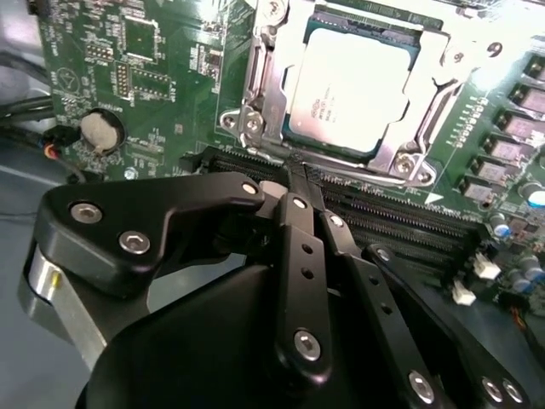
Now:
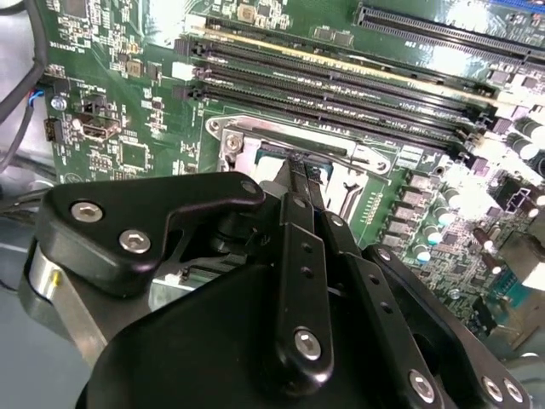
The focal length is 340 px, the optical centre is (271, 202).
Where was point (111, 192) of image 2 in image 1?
on the gripper
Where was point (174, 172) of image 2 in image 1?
[193, 64]
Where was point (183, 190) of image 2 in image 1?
on the gripper
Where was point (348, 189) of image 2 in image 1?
[438, 88]
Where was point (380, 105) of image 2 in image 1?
out of view
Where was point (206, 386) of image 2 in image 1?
on the gripper
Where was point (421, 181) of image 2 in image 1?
out of view
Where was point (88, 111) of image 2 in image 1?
out of view
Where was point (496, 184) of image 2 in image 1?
out of view
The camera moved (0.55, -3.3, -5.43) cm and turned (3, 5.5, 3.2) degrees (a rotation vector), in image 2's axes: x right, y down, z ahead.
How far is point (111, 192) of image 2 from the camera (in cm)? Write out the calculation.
Same point in image 1: it moves with the camera, so can't triangulate
Estimated depth: about 8.1 cm
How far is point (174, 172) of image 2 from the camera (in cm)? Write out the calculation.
Same point in image 1: (193, 64)
Lens distortion: small
Without the rotation = (193, 64) rotated by (-3, -5.5, -3.2) degrees = (152, 86)
Parallax in y = 86 - 172 = -86 px
Pixels from centre = 86 - 202 = -116 px
Depth = (focal length * move down - pixels from centre * move ahead) / parallax = (340 * (-3.3) - (-116) * (-5.43)) / (-86) = (-1122 - 629.88) / (-86) = -1751.88 / (-86) = 20.4 cm
